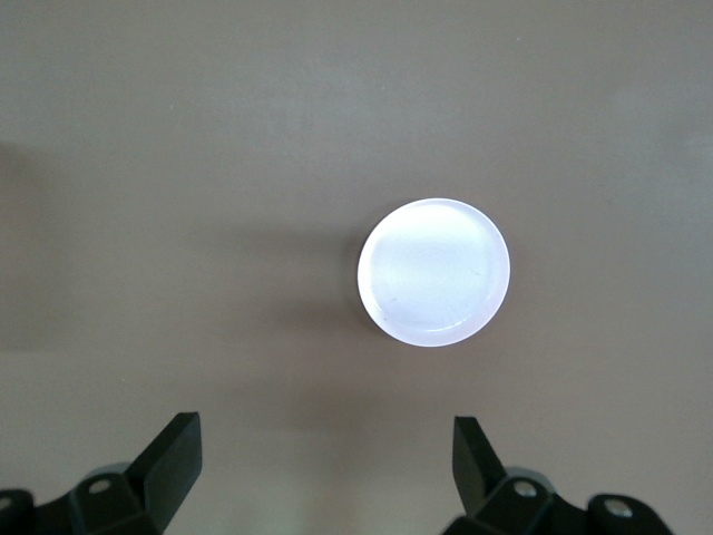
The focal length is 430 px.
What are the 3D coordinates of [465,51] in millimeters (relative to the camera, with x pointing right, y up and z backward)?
(119, 245, -483)

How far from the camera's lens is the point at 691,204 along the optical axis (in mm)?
529

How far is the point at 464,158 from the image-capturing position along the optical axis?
20.07 inches

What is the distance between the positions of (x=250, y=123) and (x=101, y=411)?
1.399 feet

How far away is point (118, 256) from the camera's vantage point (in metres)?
0.525

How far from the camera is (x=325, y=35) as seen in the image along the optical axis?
47.5 centimetres

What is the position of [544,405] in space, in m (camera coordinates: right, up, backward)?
(0.253, -0.185, -0.586)

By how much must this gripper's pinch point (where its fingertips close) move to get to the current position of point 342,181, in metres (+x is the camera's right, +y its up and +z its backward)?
(-0.009, 0.164, -0.348)

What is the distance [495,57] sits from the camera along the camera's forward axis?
485 millimetres

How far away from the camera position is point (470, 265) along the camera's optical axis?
53.5 centimetres

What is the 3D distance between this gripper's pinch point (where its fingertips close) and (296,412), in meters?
0.442

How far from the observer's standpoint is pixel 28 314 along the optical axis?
1.766 ft

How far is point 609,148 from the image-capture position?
20.13 inches

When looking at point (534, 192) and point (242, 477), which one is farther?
point (242, 477)

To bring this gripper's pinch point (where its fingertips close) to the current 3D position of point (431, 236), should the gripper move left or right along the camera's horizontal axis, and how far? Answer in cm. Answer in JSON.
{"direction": "right", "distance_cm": 9.8}

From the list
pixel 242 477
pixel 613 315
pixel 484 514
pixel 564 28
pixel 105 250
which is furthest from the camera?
pixel 242 477

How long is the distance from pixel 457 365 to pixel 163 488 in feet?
1.606

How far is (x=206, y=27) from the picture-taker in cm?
47.1

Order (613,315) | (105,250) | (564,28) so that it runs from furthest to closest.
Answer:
1. (613,315)
2. (105,250)
3. (564,28)

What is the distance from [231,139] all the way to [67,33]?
20.5 cm

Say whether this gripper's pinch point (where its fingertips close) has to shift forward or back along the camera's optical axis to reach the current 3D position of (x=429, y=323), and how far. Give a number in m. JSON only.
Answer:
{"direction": "forward", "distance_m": 0.387}

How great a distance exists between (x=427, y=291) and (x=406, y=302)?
0.098ft

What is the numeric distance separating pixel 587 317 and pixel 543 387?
0.111 metres

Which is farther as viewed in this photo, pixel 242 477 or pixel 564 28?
pixel 242 477

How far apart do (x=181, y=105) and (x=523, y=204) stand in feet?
1.371

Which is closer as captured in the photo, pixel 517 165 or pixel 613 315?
pixel 517 165

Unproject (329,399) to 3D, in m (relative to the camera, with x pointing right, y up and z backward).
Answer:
(-0.040, -0.174, -0.576)
